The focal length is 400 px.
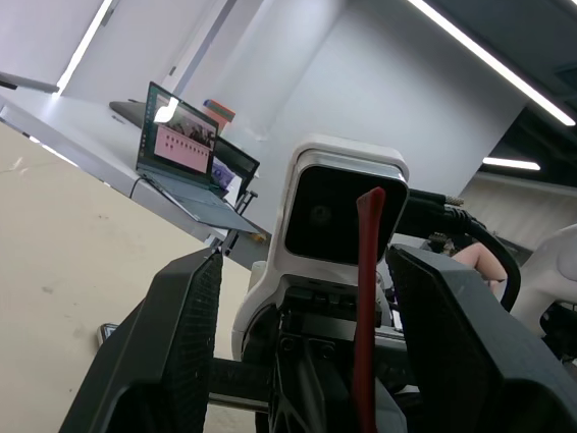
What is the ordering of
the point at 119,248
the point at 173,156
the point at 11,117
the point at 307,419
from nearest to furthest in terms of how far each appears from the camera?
the point at 307,419
the point at 119,248
the point at 11,117
the point at 173,156

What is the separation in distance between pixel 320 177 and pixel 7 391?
0.724 ft

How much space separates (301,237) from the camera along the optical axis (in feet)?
0.470

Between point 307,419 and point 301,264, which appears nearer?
point 307,419

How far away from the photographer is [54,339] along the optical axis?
273 millimetres

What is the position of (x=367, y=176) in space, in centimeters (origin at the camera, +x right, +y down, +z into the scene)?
(2.5, -1.3, 13.2)

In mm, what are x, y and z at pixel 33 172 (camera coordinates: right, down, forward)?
(-315, -54, 484)

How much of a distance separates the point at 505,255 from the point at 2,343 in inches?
11.27

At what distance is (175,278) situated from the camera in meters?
0.074

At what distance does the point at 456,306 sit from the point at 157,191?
1034mm

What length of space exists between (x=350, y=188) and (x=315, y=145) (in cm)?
2.1

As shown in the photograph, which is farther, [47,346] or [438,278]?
[47,346]

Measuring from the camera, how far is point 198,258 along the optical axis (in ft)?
0.280

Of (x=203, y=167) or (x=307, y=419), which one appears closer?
(x=307, y=419)

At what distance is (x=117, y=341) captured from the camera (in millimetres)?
64

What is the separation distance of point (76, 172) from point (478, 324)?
2.039 ft

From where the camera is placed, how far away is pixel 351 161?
13.8 cm

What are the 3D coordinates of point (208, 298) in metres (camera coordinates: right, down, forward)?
(-0.017, 0.017, 0.083)

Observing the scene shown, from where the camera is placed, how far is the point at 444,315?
0.070m

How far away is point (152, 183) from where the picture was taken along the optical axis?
1030mm

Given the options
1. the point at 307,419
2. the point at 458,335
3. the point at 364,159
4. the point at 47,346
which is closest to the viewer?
the point at 458,335

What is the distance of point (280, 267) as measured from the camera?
0.152 meters

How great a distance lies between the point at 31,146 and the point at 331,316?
1.911 feet
